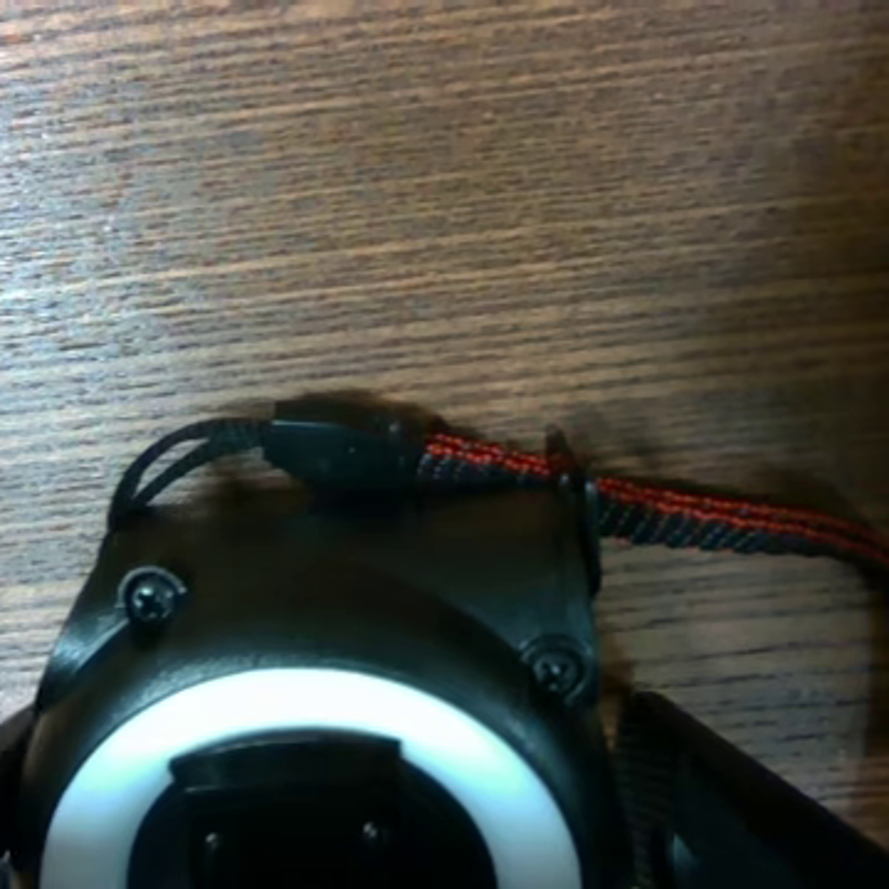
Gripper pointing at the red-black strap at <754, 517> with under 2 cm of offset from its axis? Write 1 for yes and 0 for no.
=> 0
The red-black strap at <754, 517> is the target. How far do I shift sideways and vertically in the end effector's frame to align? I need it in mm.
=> 45 mm right, 26 mm up
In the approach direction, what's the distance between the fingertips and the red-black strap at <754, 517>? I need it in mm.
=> ~6 mm
